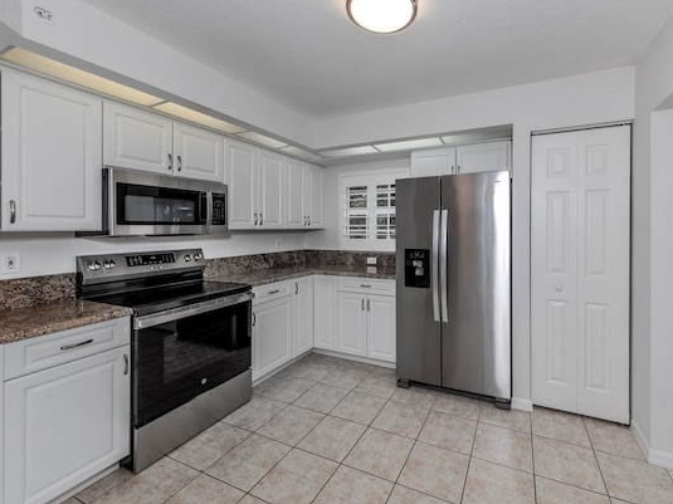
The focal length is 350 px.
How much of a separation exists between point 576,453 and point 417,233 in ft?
5.91

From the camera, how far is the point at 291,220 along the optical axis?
3760 millimetres

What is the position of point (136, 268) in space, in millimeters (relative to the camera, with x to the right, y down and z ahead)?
(-1413, 113, 2553)

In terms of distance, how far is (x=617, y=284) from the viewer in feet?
7.92

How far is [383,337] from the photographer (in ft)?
11.3

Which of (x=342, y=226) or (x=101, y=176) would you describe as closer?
(x=101, y=176)

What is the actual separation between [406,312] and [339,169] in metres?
1.99

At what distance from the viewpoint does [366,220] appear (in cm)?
410

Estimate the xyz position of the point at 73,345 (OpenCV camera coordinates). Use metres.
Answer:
(-1.27, 0.45, 1.76)

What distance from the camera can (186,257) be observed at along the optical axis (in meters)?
2.94

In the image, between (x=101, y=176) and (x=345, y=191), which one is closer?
(x=101, y=176)

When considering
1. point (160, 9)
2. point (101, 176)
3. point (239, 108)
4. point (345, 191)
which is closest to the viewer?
point (160, 9)

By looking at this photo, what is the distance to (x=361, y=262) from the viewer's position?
413cm

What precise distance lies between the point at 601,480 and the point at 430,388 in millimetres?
1298

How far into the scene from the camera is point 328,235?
4340 millimetres

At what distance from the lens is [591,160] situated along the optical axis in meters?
2.46

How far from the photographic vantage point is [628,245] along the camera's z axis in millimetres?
2369

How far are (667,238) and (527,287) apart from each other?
875 millimetres

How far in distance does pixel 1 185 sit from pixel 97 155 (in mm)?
494

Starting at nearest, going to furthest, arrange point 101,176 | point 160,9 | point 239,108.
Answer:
point 160,9 → point 101,176 → point 239,108

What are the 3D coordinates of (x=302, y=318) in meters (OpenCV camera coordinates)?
(-0.34, 0.67, 3.60)

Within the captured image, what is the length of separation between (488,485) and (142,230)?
253 cm

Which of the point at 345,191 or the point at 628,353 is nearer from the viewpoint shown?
the point at 628,353
